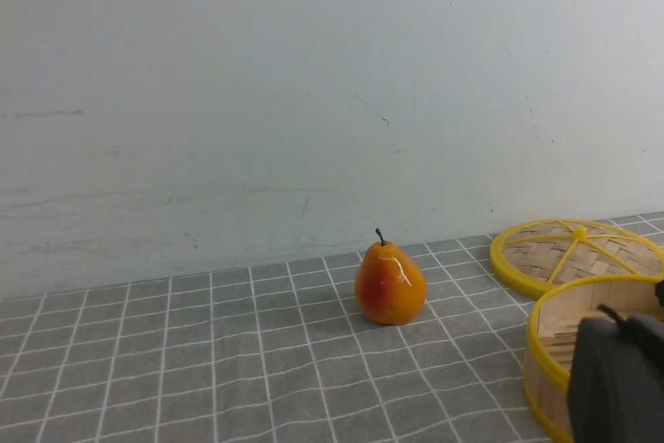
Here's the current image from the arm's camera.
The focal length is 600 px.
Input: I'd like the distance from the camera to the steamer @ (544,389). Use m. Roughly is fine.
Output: Looks like 0.48 m.
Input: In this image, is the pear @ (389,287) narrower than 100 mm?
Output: Yes
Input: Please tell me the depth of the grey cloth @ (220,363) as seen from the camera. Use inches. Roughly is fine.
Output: It's 23 in away.
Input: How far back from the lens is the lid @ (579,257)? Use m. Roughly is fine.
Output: Its depth is about 0.74 m.
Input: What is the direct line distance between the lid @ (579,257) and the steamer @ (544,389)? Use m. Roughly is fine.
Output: About 0.30 m, straight-line.
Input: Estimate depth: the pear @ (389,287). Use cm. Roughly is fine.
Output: About 61 cm.
